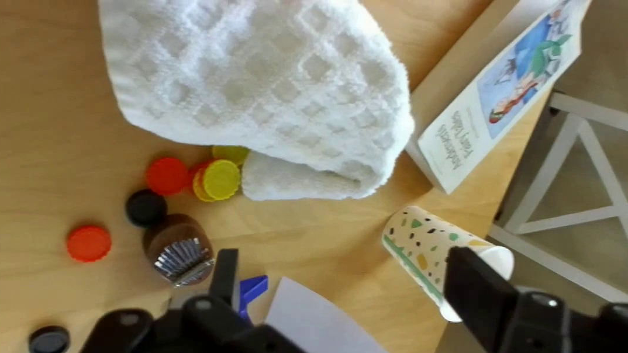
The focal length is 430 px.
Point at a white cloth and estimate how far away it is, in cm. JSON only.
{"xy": [263, 76], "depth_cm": 24.5}
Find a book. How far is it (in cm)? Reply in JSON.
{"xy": [497, 99], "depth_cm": 42.3}
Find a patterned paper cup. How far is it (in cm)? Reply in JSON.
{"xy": [418, 248], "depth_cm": 45.4}
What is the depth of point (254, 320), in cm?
49.0
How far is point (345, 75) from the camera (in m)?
0.247
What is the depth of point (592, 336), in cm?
11.1
